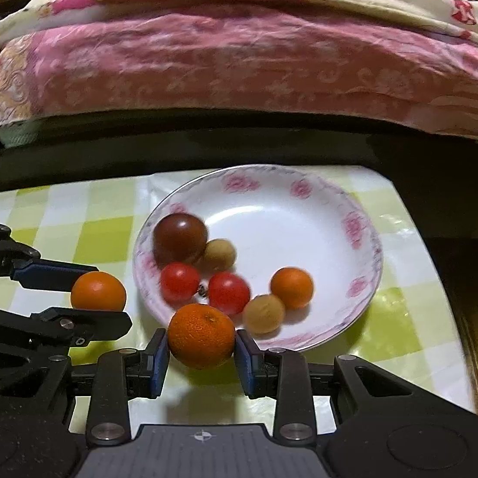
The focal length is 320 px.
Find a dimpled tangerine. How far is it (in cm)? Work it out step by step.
Pixel: (200, 334)
Opposite edges: (195, 368), (206, 305)
Span in pixels = sqrt((206 - 195)^2 + (368 - 305)^2) = 64 px
Real span ≈ 2.9 cm
Distance from the camera = focal length * real span / span in pixels = 320 * 2.9 / 64 = 14.5 cm
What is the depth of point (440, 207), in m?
0.331
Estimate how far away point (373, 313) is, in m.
0.211
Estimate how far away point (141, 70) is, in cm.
27.6
